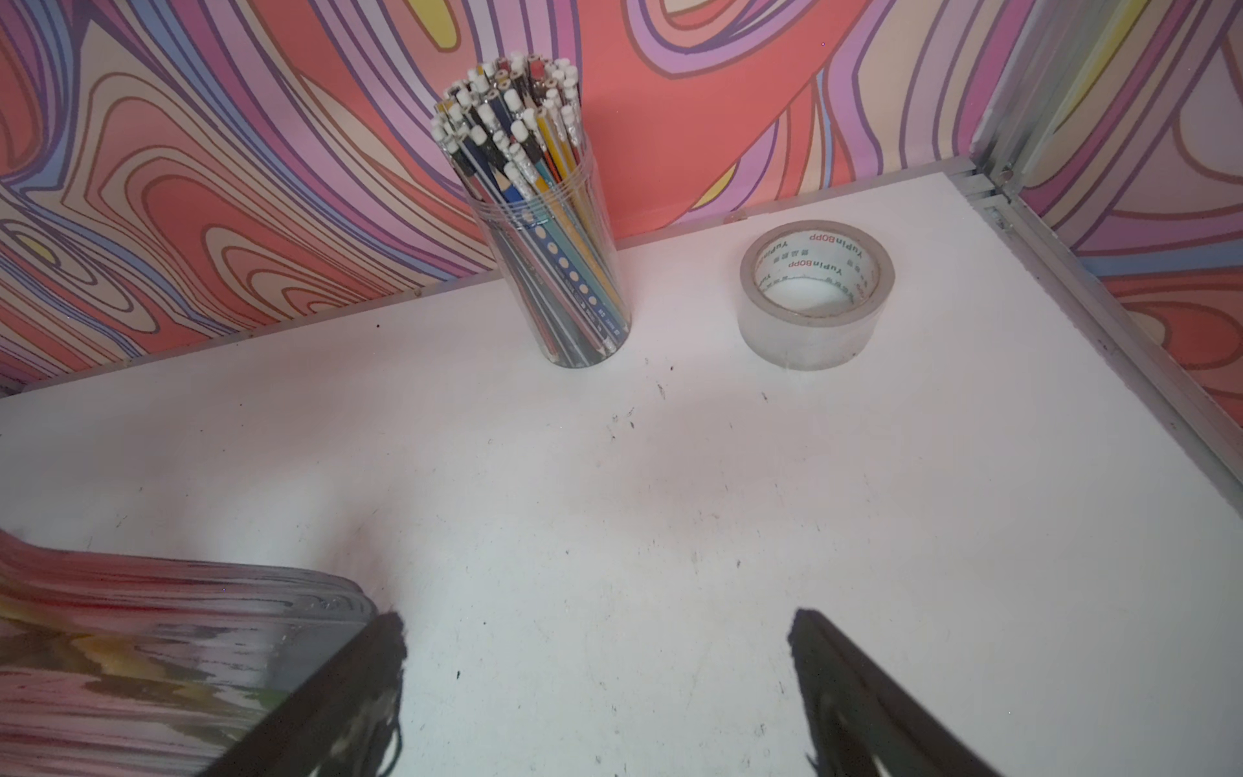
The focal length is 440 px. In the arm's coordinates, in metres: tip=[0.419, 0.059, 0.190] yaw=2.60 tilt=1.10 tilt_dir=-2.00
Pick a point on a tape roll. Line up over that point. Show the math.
Tape roll: pixel (808, 337)
Spot straight below the gripper: (669, 689)
Offset right in the image ≈ 0.112 m
Offset up in the image ≈ 0.183 m
Image right, in the arm's axes = (cos(yaw), sin(yaw)) = (cos(2.60), sin(2.60)) = (-0.857, 0.516)
Image up, in the arm's axes = (-sin(yaw), cos(yaw)) = (-0.516, -0.857)
Move = offset right * image right + offset up * image up = 0.112 * (-0.857, 0.516) + 0.183 * (-0.516, -0.857) = (-0.190, -0.099) m
Target = tip + move = (0.419, 0.059) + (-0.190, -0.099) = (0.229, -0.040) m
Length of the move = sqrt((-0.190)^2 + (-0.099)^2) = 0.214 m
Lined up before moving (within 0.02 m)? 0.214 >= 0.02, so no
